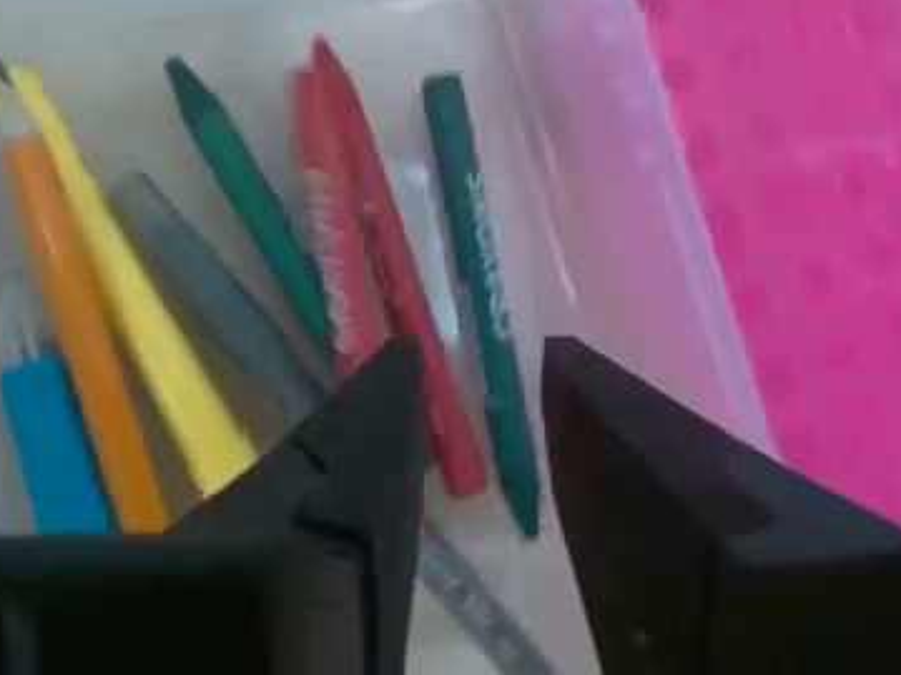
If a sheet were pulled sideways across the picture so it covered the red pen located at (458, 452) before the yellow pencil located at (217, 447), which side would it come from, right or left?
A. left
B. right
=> B. right
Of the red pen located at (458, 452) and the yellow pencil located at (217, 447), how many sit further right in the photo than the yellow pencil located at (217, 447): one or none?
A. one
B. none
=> A. one
